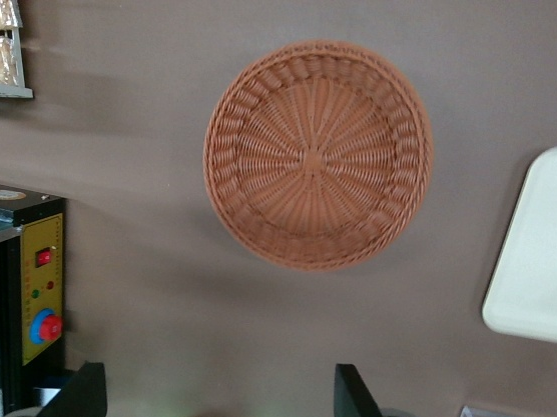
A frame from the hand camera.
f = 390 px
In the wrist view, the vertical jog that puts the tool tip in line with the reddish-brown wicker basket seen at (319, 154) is 0.114 m up.
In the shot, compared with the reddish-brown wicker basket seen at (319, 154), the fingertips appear lower.
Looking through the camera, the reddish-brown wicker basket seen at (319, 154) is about 0.536 m away.
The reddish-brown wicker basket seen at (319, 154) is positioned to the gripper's right.
